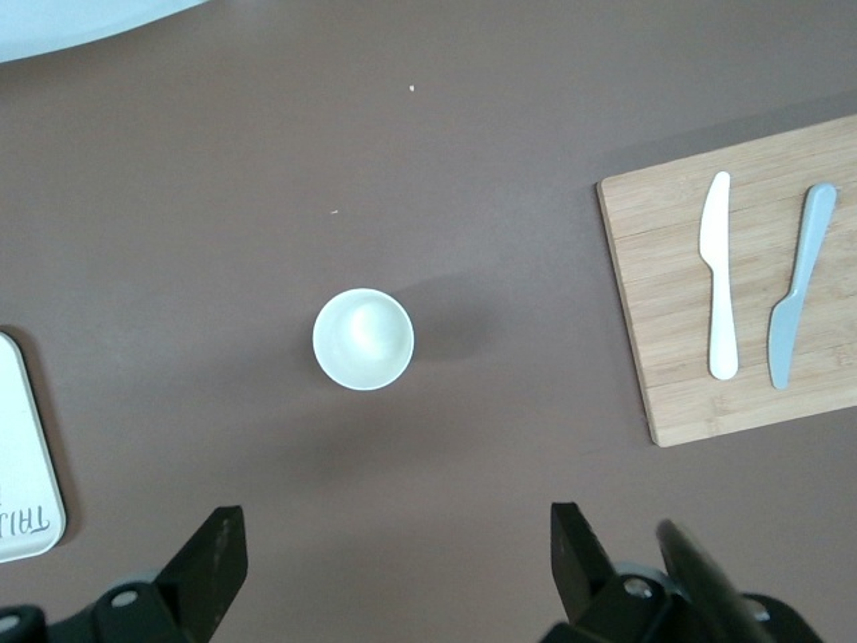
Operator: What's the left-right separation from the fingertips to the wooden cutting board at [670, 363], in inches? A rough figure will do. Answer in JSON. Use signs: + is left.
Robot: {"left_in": -9}
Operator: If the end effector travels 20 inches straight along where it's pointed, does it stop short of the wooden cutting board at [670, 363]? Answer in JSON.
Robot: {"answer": false}
